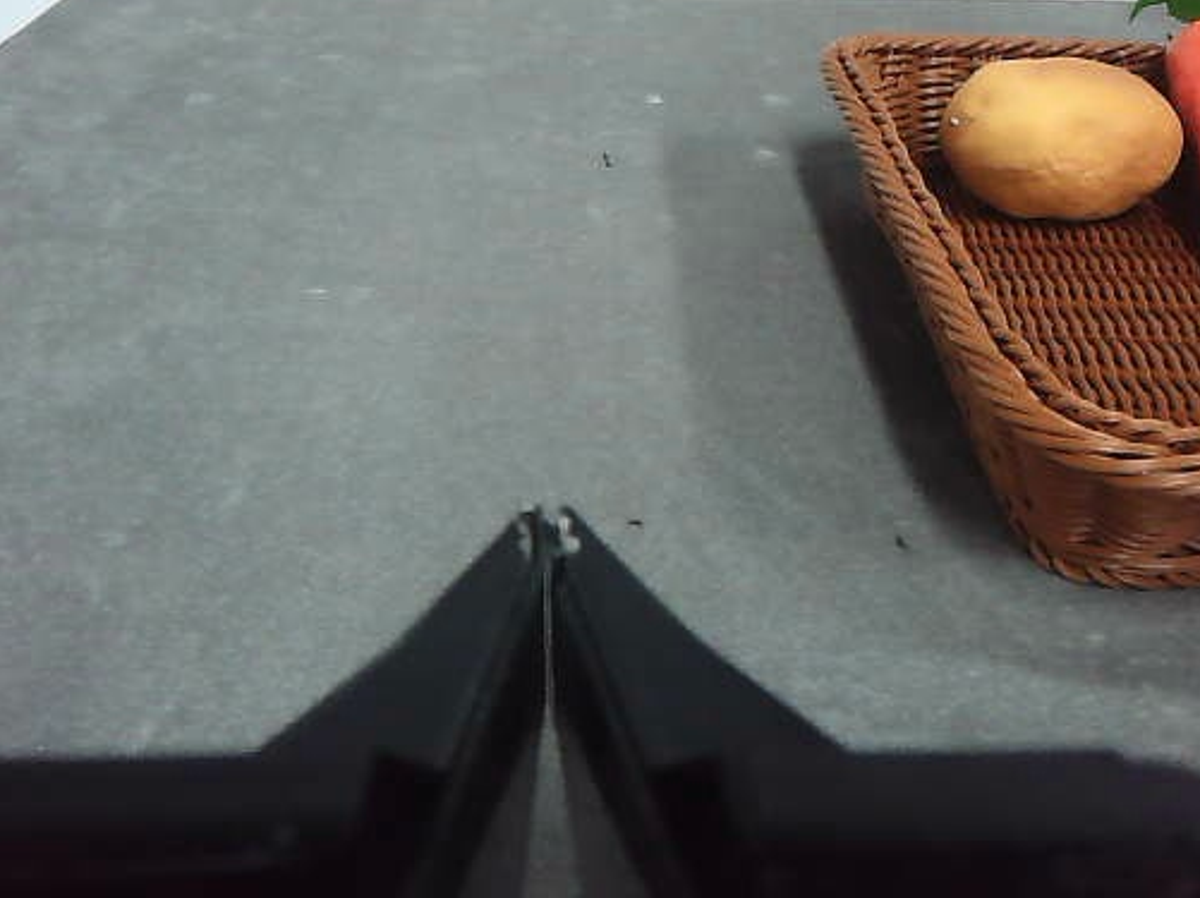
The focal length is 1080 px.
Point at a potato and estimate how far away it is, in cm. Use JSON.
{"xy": [1064, 137], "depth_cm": 39.5}
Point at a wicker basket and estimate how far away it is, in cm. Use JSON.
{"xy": [1122, 384], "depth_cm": 34.0}
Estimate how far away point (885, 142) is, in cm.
37.5
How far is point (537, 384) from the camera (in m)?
0.348
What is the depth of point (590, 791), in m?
0.096
